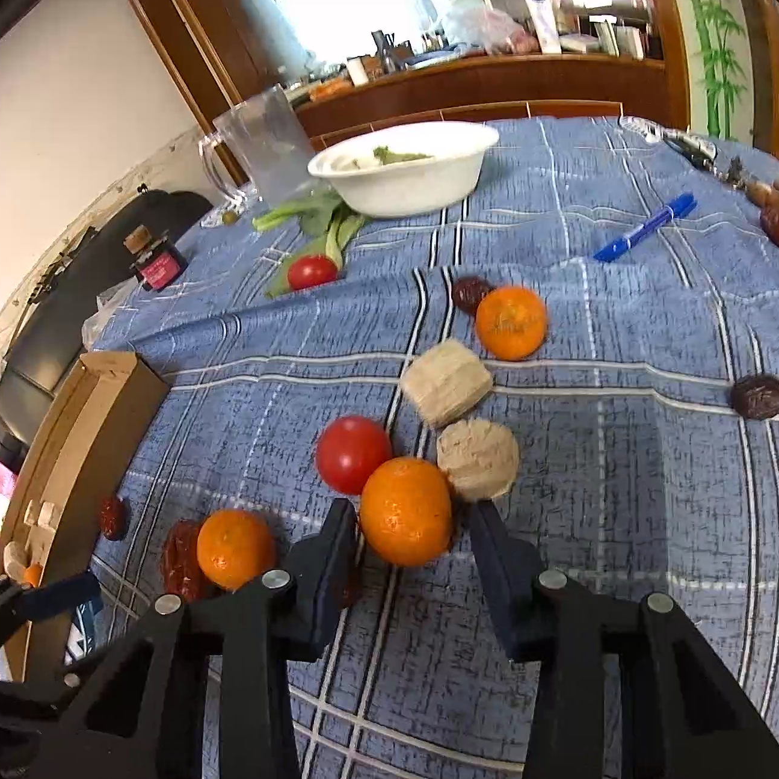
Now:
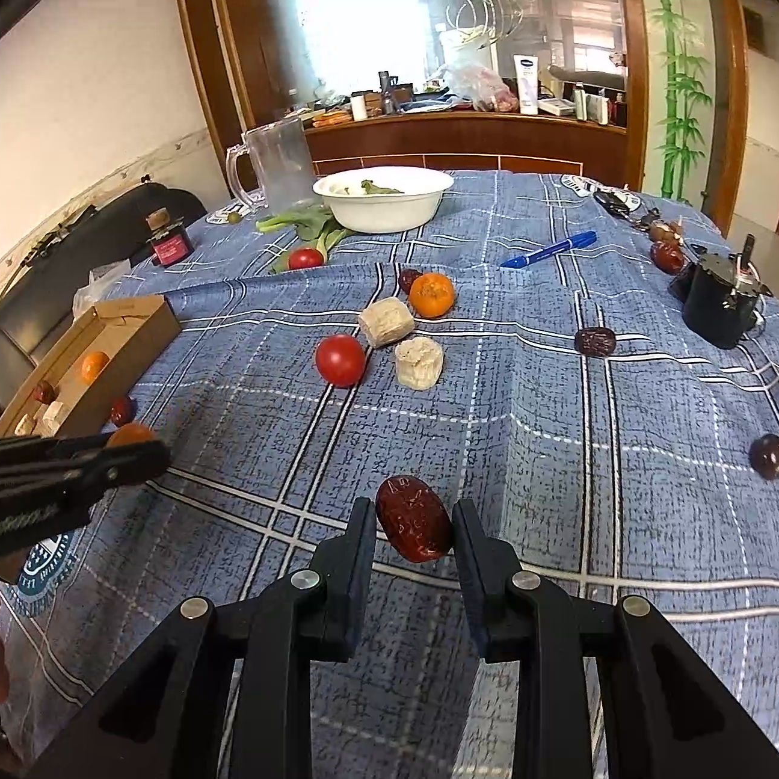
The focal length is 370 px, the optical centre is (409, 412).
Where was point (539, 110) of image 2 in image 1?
[562, 49]
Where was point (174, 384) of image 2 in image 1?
[165, 480]
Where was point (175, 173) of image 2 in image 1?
[174, 176]
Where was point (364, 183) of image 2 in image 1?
[378, 151]
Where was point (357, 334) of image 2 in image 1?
[400, 402]
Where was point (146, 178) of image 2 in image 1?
[143, 188]
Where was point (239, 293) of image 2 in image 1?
[232, 328]
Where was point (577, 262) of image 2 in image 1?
[688, 242]
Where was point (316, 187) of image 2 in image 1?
[313, 167]
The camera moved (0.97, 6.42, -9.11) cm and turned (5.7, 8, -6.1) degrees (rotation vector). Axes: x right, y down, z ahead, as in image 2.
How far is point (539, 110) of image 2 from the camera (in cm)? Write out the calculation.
In image 1: (562, 49)
Lens distortion: too large to triangulate
Depth: about 62.6 cm
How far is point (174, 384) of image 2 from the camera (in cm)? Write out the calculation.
In image 1: (165, 480)
Lens distortion: too large to triangulate
Depth: about 25.2 cm
